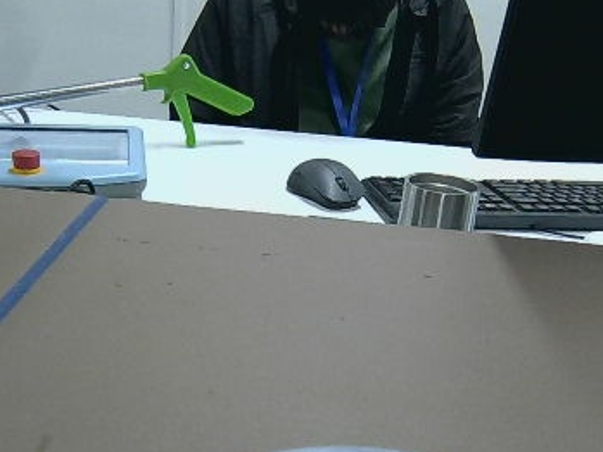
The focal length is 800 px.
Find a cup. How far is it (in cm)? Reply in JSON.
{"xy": [441, 202], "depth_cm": 58.9}
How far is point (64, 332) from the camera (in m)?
0.39
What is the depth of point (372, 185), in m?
0.94
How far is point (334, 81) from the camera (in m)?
1.36
